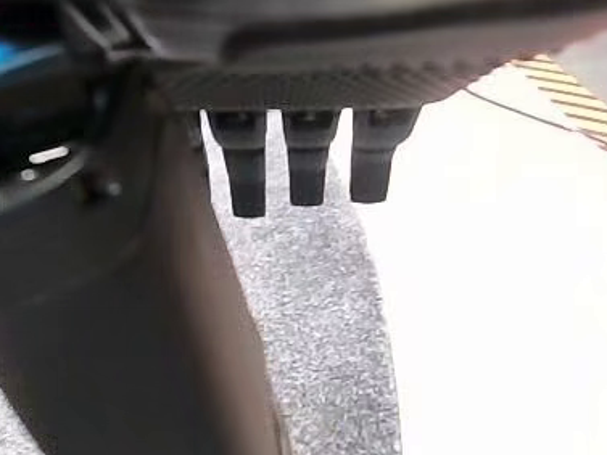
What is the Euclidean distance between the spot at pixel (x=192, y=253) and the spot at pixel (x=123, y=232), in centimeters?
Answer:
Around 0.9 cm
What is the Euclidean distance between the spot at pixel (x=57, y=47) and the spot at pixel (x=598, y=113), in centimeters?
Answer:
Around 111.4 cm
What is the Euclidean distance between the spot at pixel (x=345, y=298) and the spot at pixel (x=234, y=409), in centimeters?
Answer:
Around 49.7 cm
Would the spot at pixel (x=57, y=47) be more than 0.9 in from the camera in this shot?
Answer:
Yes
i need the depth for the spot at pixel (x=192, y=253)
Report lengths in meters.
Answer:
Around 0.051 m
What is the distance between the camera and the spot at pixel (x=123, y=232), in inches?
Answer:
Around 1.7 in
